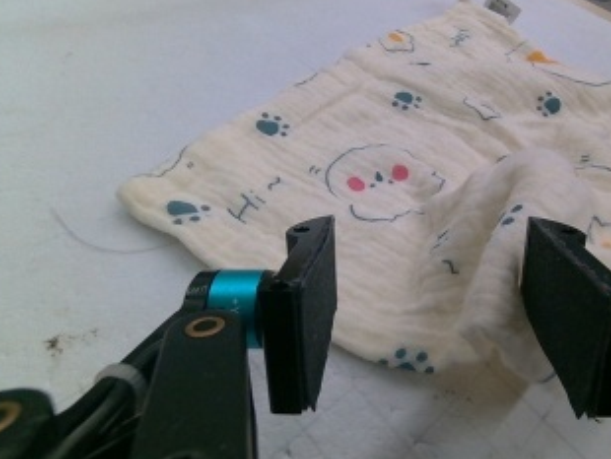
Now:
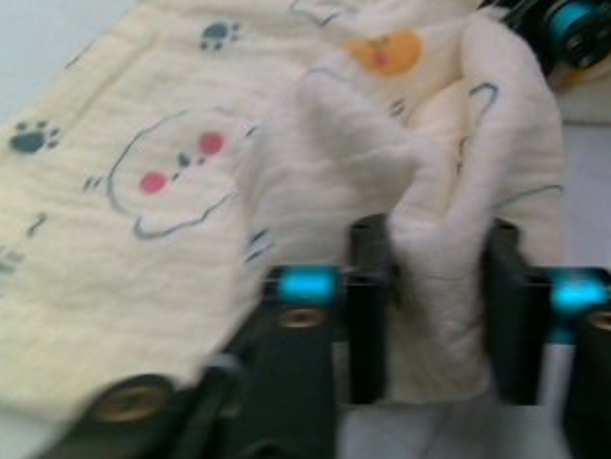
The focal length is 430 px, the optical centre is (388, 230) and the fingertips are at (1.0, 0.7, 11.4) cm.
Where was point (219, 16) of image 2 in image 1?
[407, 88]
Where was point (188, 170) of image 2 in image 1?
[381, 184]
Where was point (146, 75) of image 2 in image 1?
[354, 110]
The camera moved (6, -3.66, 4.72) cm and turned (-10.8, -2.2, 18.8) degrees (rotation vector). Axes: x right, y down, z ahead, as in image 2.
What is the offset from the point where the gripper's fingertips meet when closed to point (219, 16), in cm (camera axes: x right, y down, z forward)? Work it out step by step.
Same point in image 1: (407, 88)
Lens distortion: small
Corrected for the turn = (407, 88) rotated by (10.8, 2.2, -18.8) degrees = (361, -9)
Disparity in x = 361 - 219 = 142 px
Pixels from centre = 361 - 388 = -27 px
Depth = (focal length × move right - pixels from centre × move ahead) / disparity = (430 × 6 - (-27) × 4.72) / 142 = (2580 - (-127.44)) / 142 = 2707.44 / 142 = 19.1 cm
Right of the camera = (x - centre x) × depth / focal length = (219 - 388) × 19.1 / 430 = -7.5 cm
Down from the camera = (y - centre y) × depth / focal length = (16 - 230) × 19.1 / 430 = -9.5 cm
Offset = (right, down, depth) - fingertips = (-7.5, -9.5, 19.1) - (1.0, 0.7, 11.4) = (-8.5, -10.2, 7.7) cm
Between the fingers? no
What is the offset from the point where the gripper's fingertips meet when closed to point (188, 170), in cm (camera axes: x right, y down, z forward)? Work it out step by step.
Same point in image 1: (381, 184)
Lens distortion: small
Corrected for the turn = (381, 184) rotated by (10.8, 2.2, -18.8) degrees = (369, 103)
Disparity in x = 369 - 188 = 181 px
Pixels from centre = 369 - 388 = -19 px
Depth = (focal length × move right - pixels from centre × move ahead) / disparity = (430 × 6 - (-19) × 4.72) / 181 = (2580 - (-89.68)) / 181 = 2669.68 / 181 = 14.7 cm
Right of the camera = (x - centre x) × depth / focal length = (188 - 388) × 14.7 / 430 = -6.8 cm
Down from the camera = (y - centre y) × depth / focal length = (170 - 230) × 14.7 / 430 = -2.1 cm
Offset = (right, down, depth) - fingertips = (-6.8, -2.1, 14.7) - (1.0, 0.7, 11.4) = (-7.8, -2.8, 3.3) cm
Between the fingers? no
